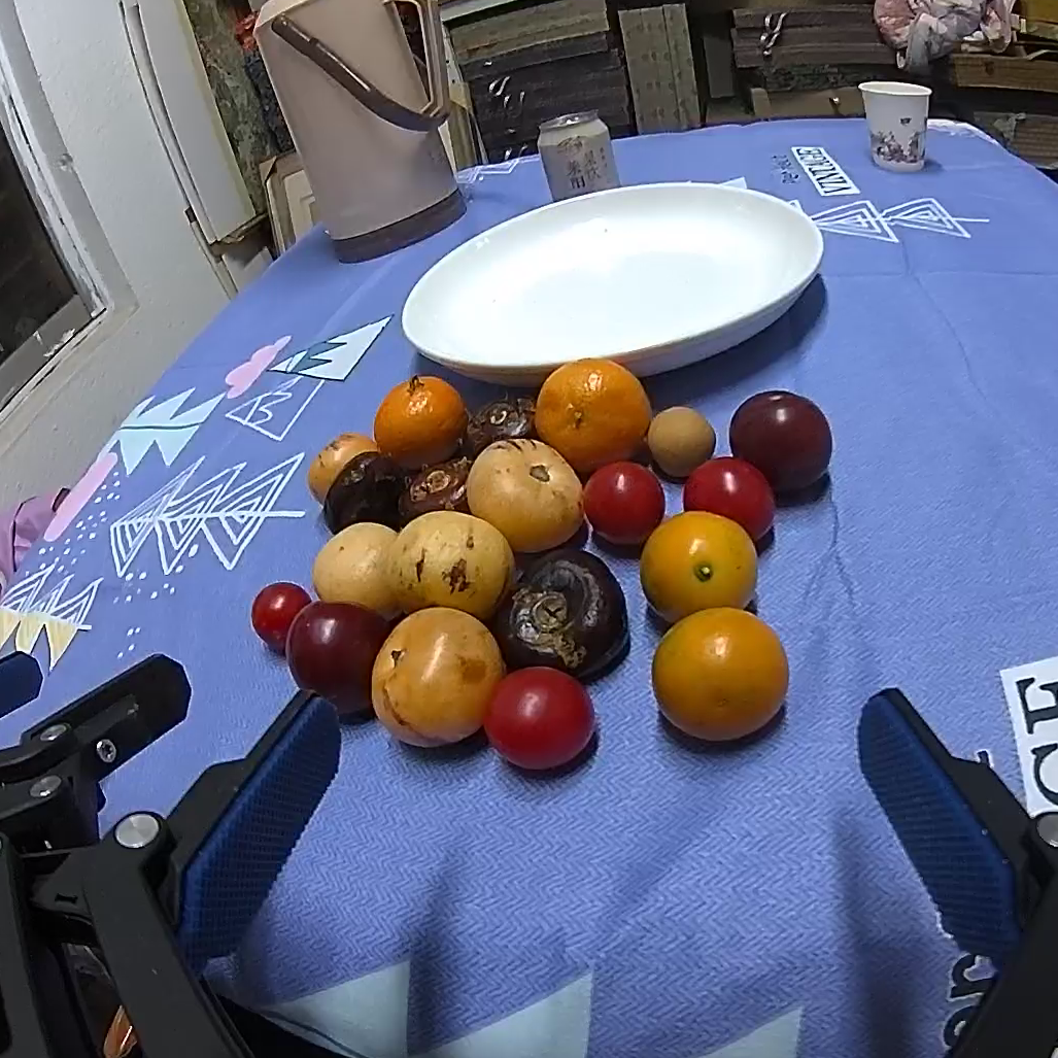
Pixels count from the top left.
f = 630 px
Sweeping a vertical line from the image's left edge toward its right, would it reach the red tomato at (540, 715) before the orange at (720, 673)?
Yes.

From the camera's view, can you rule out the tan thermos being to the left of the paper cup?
No.

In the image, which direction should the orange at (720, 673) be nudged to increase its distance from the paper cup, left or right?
Left.

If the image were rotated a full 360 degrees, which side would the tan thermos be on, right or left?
Left.

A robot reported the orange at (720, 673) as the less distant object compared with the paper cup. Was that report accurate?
Yes.

